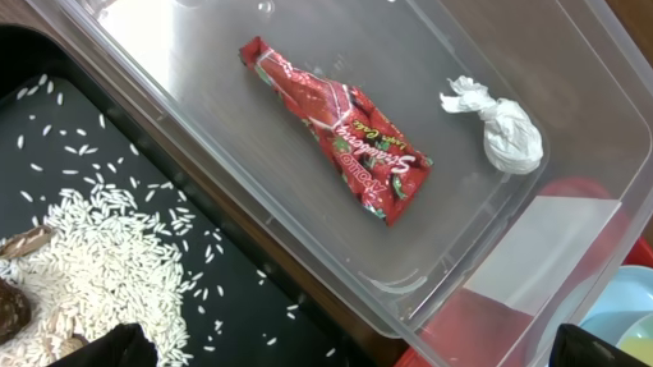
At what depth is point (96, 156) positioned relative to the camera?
0.236m

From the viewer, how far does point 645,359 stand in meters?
0.259

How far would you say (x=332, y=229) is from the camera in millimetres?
263

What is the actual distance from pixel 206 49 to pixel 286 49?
0.048 metres

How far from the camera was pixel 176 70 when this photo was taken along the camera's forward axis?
250mm

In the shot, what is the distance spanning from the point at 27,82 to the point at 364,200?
19.5 centimetres

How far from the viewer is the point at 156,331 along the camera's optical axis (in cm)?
23.5

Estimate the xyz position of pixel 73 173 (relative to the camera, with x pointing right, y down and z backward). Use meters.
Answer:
(-0.137, -0.005, -0.232)

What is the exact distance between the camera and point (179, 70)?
251 millimetres

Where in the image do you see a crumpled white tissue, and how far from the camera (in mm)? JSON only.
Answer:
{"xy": [500, 127], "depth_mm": 269}

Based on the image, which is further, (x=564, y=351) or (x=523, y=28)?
(x=523, y=28)

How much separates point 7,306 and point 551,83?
0.326 metres

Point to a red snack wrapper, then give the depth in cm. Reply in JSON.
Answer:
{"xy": [341, 127], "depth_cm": 25.4}

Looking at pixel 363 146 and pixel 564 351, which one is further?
pixel 363 146

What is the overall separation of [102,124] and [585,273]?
26.6 cm

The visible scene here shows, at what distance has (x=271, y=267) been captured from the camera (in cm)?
25.1

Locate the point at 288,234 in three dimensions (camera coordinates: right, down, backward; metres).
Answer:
(-0.023, 0.031, -0.254)

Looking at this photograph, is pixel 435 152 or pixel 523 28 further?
pixel 435 152

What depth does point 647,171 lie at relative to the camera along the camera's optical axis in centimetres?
20.9
